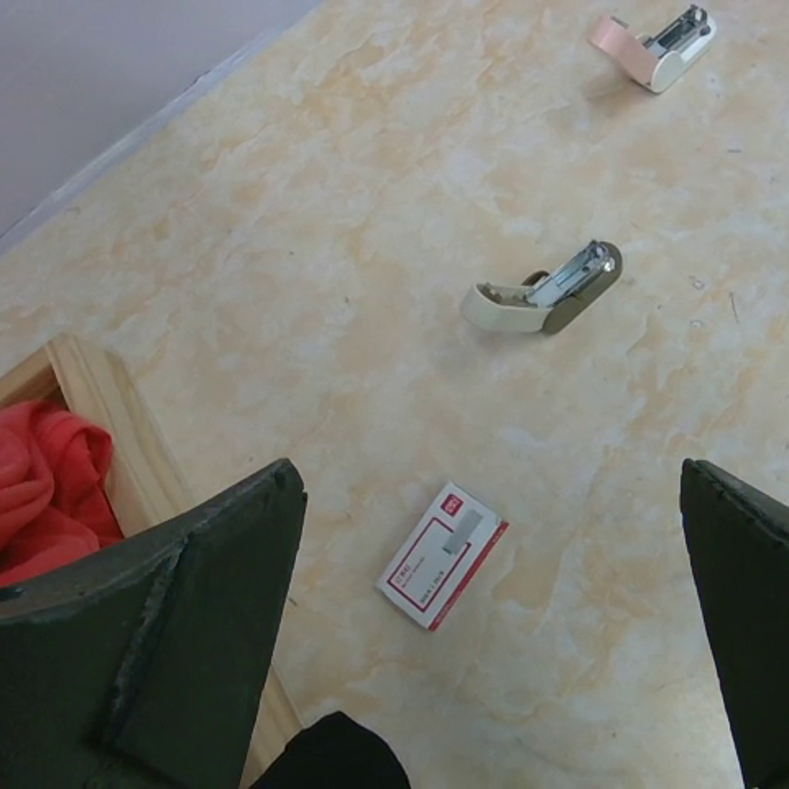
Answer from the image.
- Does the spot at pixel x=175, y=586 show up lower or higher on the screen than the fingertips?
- lower
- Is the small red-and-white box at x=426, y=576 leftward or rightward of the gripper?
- left
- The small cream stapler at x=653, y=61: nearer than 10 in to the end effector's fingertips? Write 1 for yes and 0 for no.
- 0
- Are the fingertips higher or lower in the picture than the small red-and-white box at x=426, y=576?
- higher
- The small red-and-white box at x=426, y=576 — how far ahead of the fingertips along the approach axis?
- roughly 62 mm
